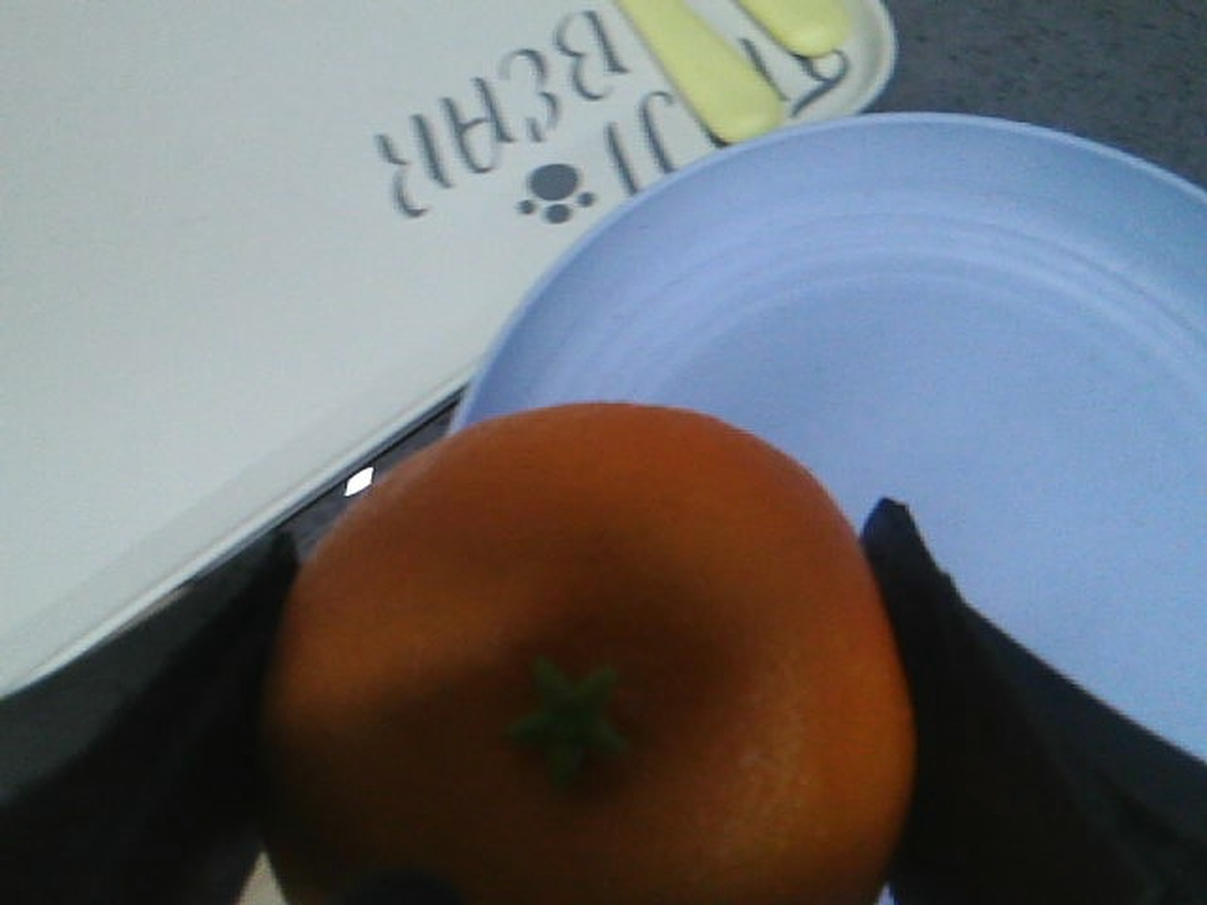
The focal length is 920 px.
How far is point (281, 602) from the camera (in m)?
0.10
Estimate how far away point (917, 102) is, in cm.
27.1
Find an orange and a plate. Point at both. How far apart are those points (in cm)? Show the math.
Orange: at (644, 551), depth ≈ 8.6 cm
Plate: at (949, 310), depth ≈ 24.3 cm
Difference across the image ≈ 9.5 cm
Depth difference = 24.3 - 8.6 = 15.7 cm
Total distance = √(difference across the image² + depth difference²) = √(9.5² + 15.7²) = 18.4 cm
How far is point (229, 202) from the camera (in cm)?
25.8
